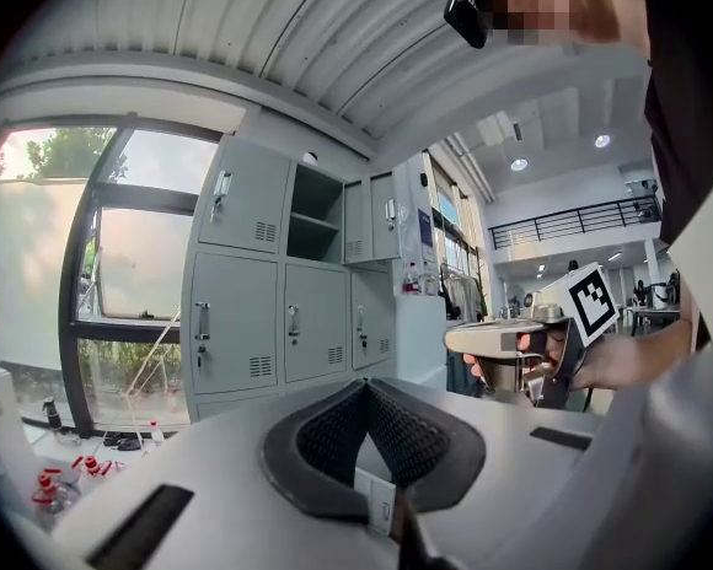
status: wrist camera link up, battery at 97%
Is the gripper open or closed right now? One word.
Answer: Open
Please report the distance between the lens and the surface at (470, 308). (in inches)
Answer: About 99.9 inches.
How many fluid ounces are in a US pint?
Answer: 16 fluid ounces
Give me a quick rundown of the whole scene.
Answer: It's a bright indoor space with a white ribbed ceiling, grey metal lockers and large windows on the left. A person on the right is holding a device with a black-and-white square marker on it. Plastic bottles with red caps sit at the lower left, and a railed upper level is visible in the background.
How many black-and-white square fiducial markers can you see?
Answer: Just one
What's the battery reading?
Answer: 97%
